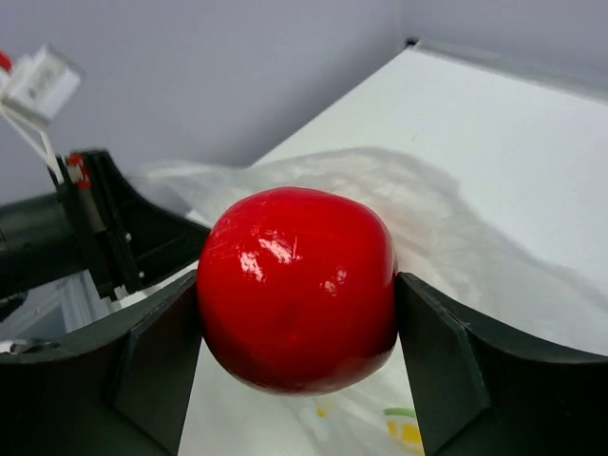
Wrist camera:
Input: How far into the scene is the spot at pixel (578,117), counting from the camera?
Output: 48 centimetres
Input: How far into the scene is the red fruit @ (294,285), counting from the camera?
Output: 11 centimetres
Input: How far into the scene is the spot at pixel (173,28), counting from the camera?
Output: 54 centimetres
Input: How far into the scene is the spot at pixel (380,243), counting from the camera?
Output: 12 centimetres
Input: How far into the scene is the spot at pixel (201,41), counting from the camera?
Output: 57 centimetres
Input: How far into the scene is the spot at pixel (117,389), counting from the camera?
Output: 8 centimetres
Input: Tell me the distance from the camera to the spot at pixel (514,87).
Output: 55 centimetres
